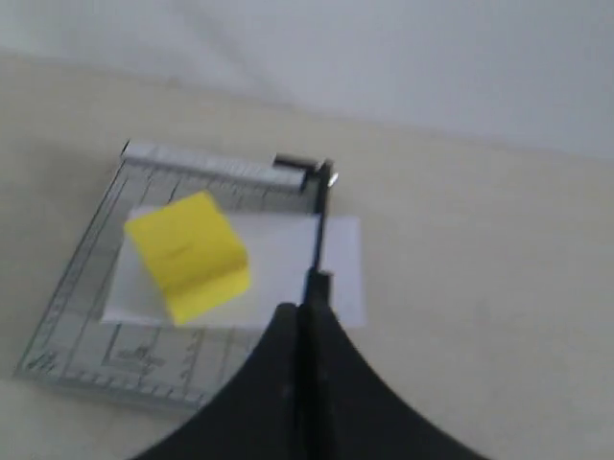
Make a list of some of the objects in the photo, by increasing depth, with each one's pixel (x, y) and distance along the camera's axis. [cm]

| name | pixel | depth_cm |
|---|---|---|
| yellow sticky note pad | [198, 262] | 30.4 |
| white paper | [279, 246] | 38.3 |

